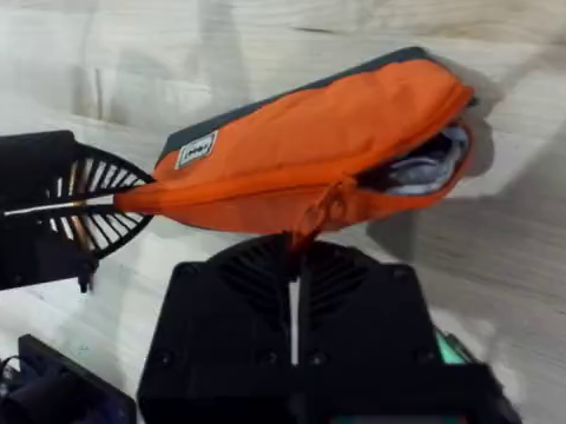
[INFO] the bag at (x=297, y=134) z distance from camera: 21.7 cm.
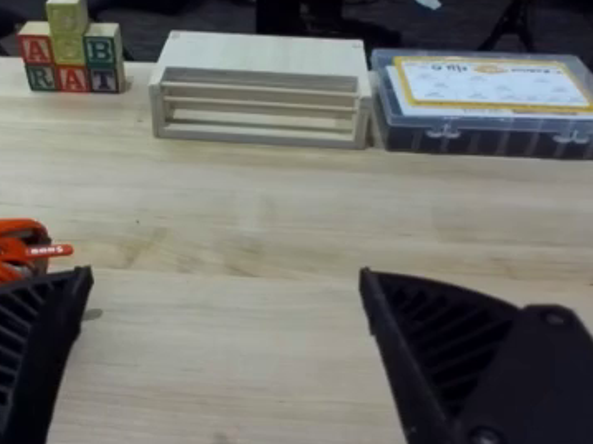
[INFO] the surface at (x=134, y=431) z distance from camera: 31.0 cm.
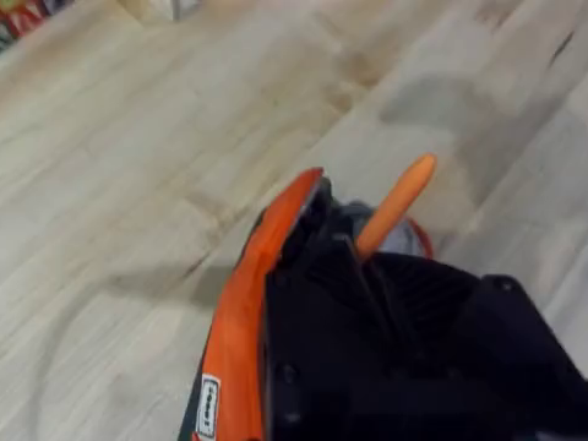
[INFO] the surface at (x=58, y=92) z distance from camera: 35.7 cm.
